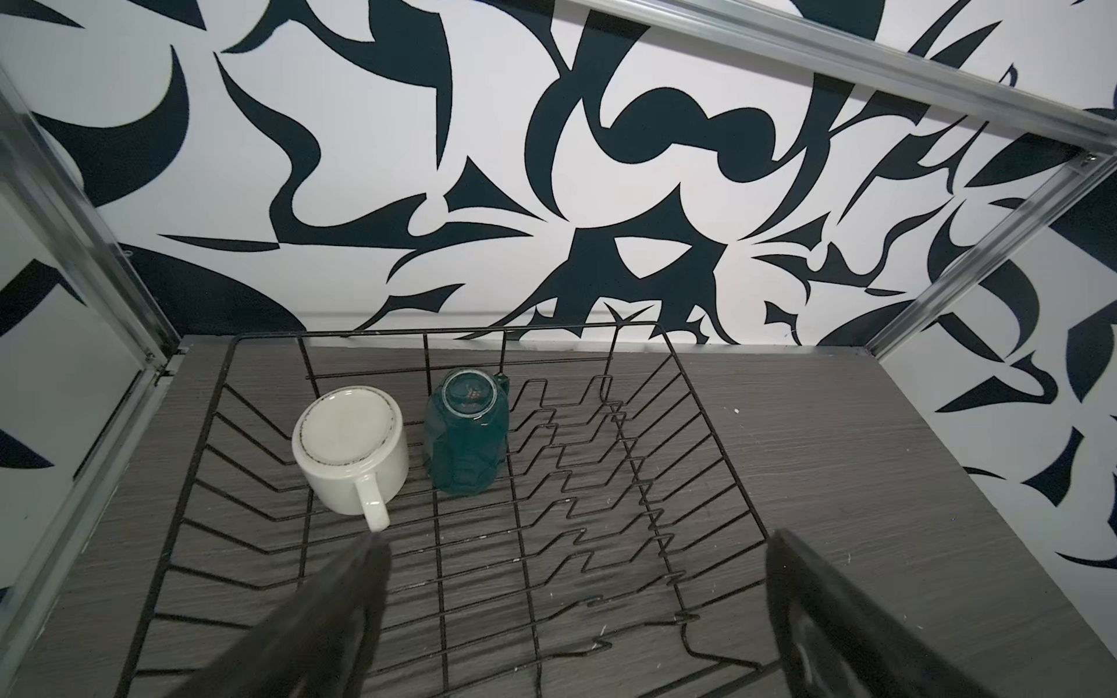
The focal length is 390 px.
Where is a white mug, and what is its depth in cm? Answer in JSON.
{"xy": [347, 442], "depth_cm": 31.8}
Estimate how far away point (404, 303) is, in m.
0.519
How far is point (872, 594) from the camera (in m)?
0.472
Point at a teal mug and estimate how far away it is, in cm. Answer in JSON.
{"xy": [467, 403], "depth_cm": 33.1}
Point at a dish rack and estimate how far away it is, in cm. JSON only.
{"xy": [579, 580], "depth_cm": 39.2}
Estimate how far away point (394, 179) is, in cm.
40.5
